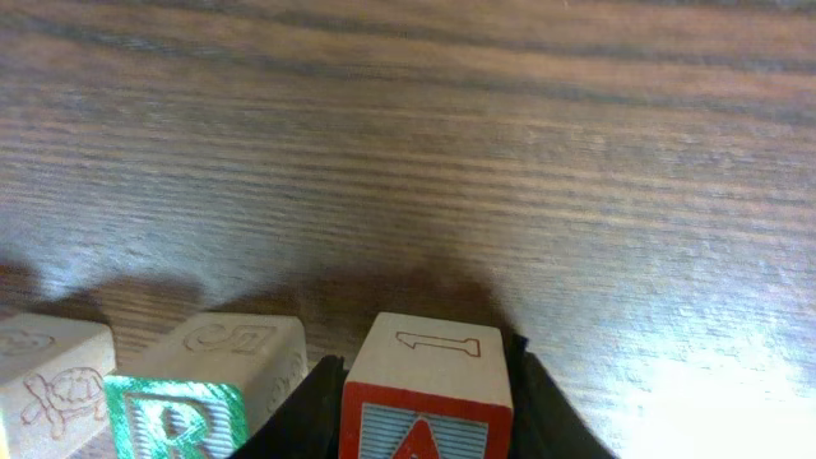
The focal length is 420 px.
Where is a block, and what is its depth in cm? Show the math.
Position in the image: (426, 390)
Endpoints: (344, 385), (509, 385)
Span in pixels = 509 − 344 = 165 px
Actual span ≈ 3.0 cm
Distance = focal length × actual span ÷ span in pixels = 420 × 3.0 ÷ 165 = 7.6 cm
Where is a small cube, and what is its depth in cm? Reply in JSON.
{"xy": [196, 395], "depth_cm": 7.9}
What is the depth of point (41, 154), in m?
0.107
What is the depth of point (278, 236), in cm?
10.2
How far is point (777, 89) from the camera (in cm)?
8.0
